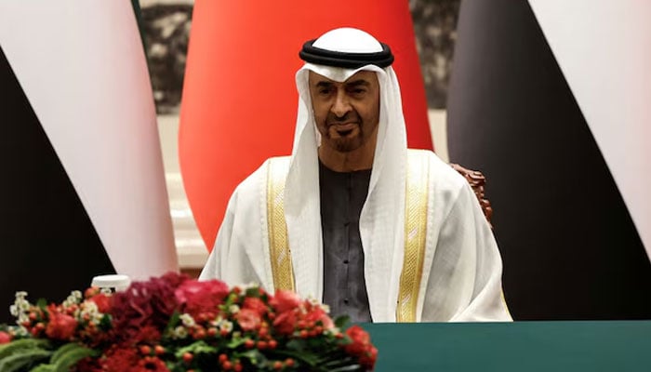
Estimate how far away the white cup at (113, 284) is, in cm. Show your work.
Opposite edges: (90, 285), (131, 281)
Real size: about 7.0 cm
Size in pixels = sqrt((131 - 90)^2 + (285 - 281)^2) = 41 px
Focal length: about 3150 px
Distance from the camera = focal length * real size / size in pixels = 3150 * 7.0 / 41 = 537.8 cm
